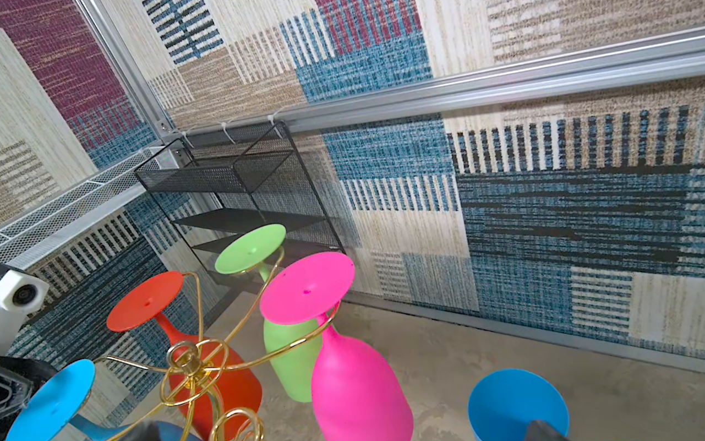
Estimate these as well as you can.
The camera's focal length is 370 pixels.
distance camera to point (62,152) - 27.6 inches
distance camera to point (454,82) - 16.3 inches
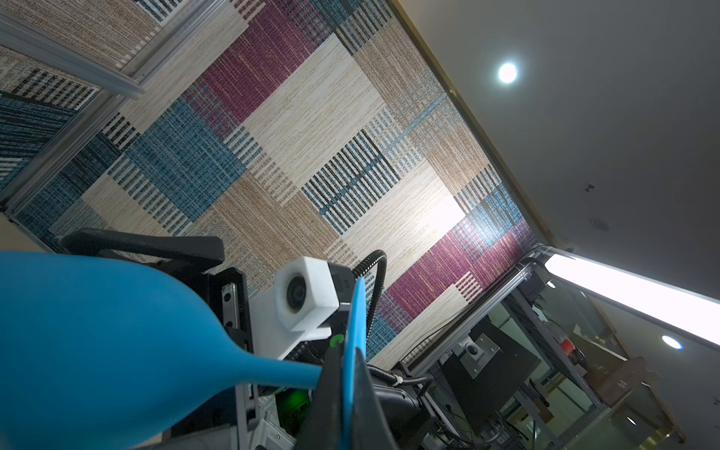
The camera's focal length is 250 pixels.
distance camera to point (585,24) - 53.5 inches
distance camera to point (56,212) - 23.9 inches
